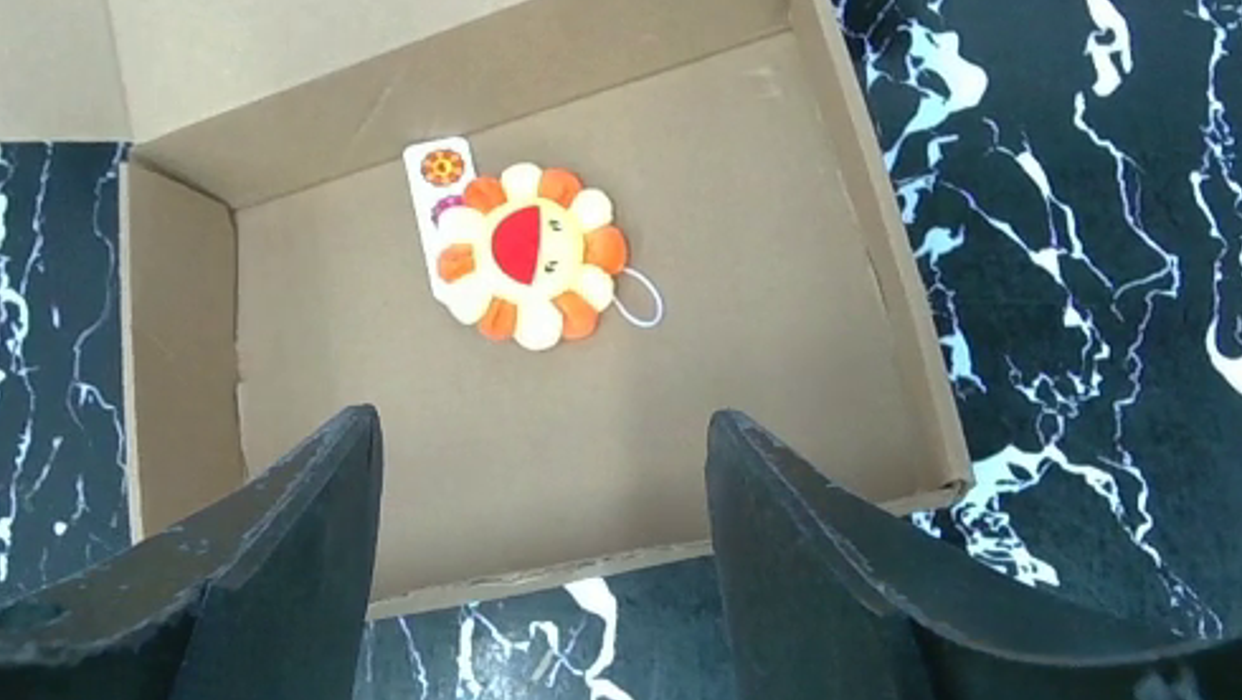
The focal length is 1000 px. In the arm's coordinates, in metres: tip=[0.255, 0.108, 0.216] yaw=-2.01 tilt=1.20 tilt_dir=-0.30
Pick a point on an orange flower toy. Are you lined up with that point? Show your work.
Orange flower toy: at (533, 254)
Where the gripper would land if it went straight down: (753, 532)
Error right in the picture ≈ -0.065 m
Error up in the picture ≈ 0.096 m
Picture right, in the arm's axes = (cos(yaw), sin(yaw)) = (cos(-2.01), sin(-2.01)) = (-0.425, -0.905)
Picture up, in the arm's axes = (-sin(yaw), cos(yaw)) = (0.905, -0.425)
Move = error right · picture right + error up · picture up = -0.065 · (-0.425, -0.905) + 0.096 · (0.905, -0.425) = (0.115, 0.018) m
Goal = tip + move = (0.255, 0.108) + (0.115, 0.018) = (0.370, 0.126) m
Length of the move = √(0.115² + 0.018²) = 0.116 m
Lined up (within 0.02 m)? 0.116 ≥ 0.02, so no
